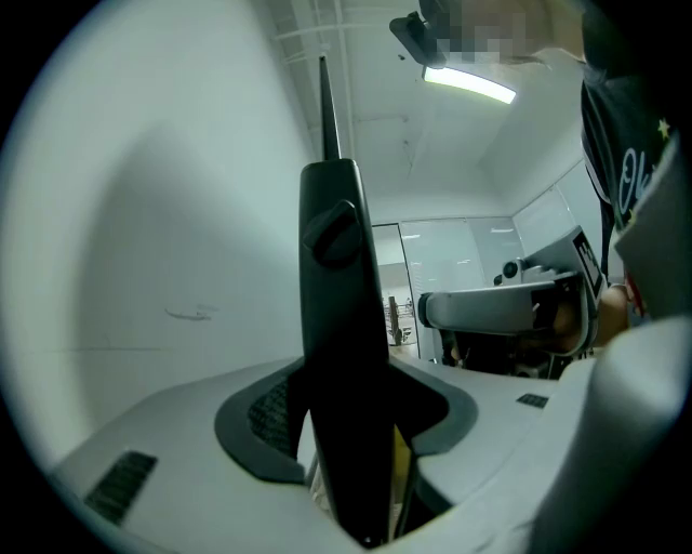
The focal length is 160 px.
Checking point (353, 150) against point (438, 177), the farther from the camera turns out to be point (438, 177).
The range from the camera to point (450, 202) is 7.9 feet.
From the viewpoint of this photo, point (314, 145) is 6.5 feet away.
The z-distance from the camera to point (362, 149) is 7.3 feet.
